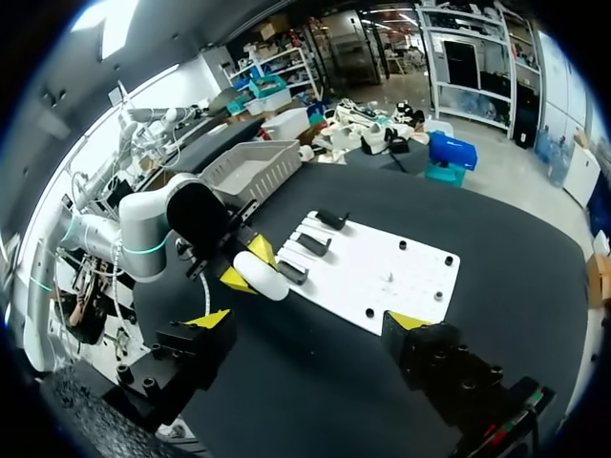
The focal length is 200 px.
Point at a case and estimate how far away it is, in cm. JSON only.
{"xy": [263, 277], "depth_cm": 16.1}
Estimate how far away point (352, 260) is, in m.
0.315
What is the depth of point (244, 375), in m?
0.252
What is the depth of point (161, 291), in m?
0.438
